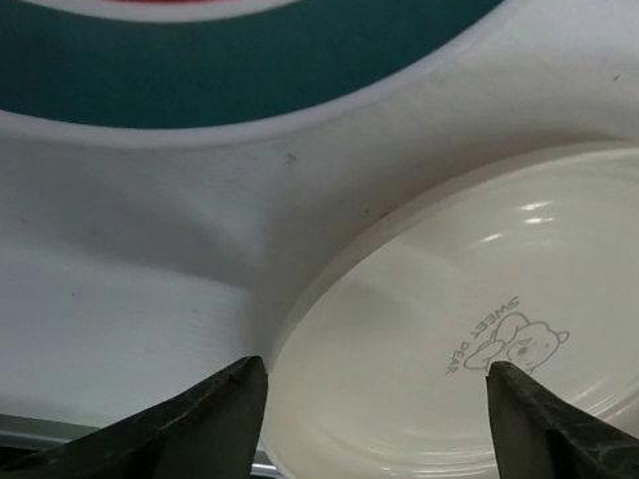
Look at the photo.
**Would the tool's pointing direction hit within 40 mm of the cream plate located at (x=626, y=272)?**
Nope

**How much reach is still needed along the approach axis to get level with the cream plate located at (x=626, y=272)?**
56 mm

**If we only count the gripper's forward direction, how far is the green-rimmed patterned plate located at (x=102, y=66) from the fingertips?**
17 mm

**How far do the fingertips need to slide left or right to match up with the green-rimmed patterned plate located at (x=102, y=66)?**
Left by 51 mm

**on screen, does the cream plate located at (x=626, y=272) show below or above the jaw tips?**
Above

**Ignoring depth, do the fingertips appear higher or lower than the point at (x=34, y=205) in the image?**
Lower

